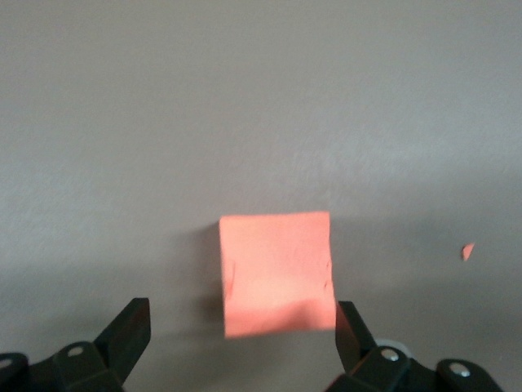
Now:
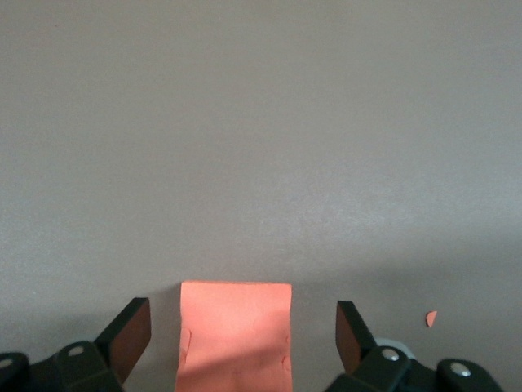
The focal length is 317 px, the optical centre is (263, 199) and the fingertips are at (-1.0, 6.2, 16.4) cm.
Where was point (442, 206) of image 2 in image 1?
[486, 137]
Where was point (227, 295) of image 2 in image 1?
[268, 224]
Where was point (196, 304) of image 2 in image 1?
[237, 235]
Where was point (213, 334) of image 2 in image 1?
[256, 263]
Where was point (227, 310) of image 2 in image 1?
[268, 241]
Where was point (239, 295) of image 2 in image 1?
[278, 226]
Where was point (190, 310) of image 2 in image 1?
[231, 242]
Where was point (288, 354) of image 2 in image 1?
[329, 281]
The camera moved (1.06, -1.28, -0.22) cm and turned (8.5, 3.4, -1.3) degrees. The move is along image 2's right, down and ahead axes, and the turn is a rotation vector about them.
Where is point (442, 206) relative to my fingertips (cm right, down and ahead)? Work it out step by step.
Match in image 1: (486, 137)
Lens distortion: small
Corrected for the turn = (486, 137) rotated by (-8.5, -3.4, 1.3) degrees = (456, 191)
Parallax in y = 191 - 206 = -15 px
Pixels from centre = 191 - 199 = -8 px
Depth = (focal length * move down - pixels from centre * move ahead) / parallax = (317 * (-1.28) - (-8) * (-0.22)) / (-15) = (-405.76 - 1.76) / (-15) = -407.52 / (-15) = 27.2 cm
Right of the camera = (x - centre x) * depth / focal length = (442 - 263) * 27.2 / 317 = 15.4 cm
Down from the camera = (y - centre y) * depth / focal length = (206 - 199) * 27.2 / 317 = 0.6 cm
From the fingertips = (right, down, depth) - fingertips = (15.4, 0.6, 27.2) - (-1.0, 6.2, 16.4) = (16.4, -5.6, 10.8) cm
Is that point where the fingertips would close? no
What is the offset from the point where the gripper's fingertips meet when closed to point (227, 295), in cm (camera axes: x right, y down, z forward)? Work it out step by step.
Match in image 1: (268, 224)
Lens distortion: small
Corrected for the turn = (268, 224) rotated by (-8.5, -3.4, 1.3) degrees = (248, 272)
Parallax in y = 272 - 295 = -23 px
Pixels from centre = 272 - 199 = 73 px
Depth = (focal length * move down - pixels from centre * move ahead) / parallax = (317 * (-1.28) - 73 * (-0.22)) / (-23) = (-405.76 - (-16.06)) / (-23) = -389.7 / (-23) = 16.9 cm
Right of the camera = (x - centre x) * depth / focal length = (227 - 263) * 16.9 / 317 = -1.9 cm
Down from the camera = (y - centre y) * depth / focal length = (295 - 199) * 16.9 / 317 = 5.1 cm
From the fingertips = (right, down, depth) - fingertips = (-1.9, 5.1, 16.9) - (-1.0, 6.2, 16.4) = (-0.9, -1.1, 0.5) cm
Is that point where the fingertips would close? maybe
